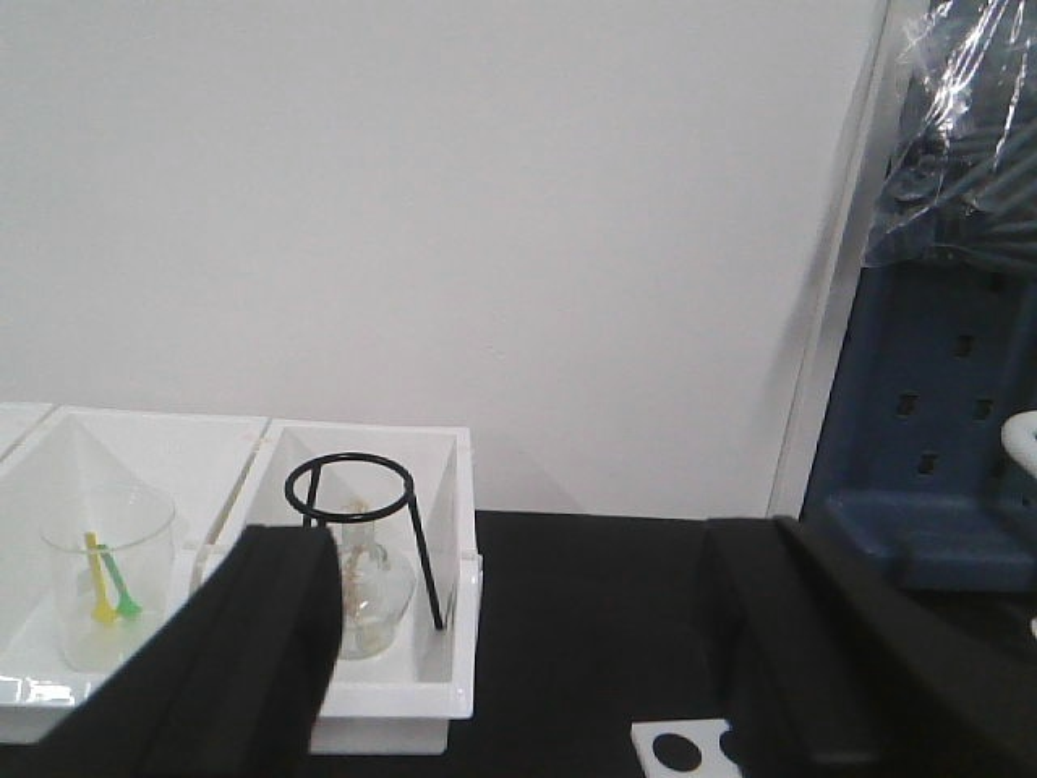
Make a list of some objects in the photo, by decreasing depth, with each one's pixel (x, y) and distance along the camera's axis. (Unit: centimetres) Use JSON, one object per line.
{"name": "blue plastic bin", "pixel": [911, 472], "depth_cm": 73.2}
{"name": "white plastic bin", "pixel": [200, 462], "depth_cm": 63.6}
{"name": "clear plastic bag", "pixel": [960, 185], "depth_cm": 57.0}
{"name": "clear glass flask", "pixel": [378, 584], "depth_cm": 54.6}
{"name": "clear plastic cup", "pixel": [98, 644], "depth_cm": 53.6}
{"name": "yellow green plastic stick", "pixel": [102, 611], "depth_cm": 53.5}
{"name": "white plastic bin", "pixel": [404, 699], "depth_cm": 44.7}

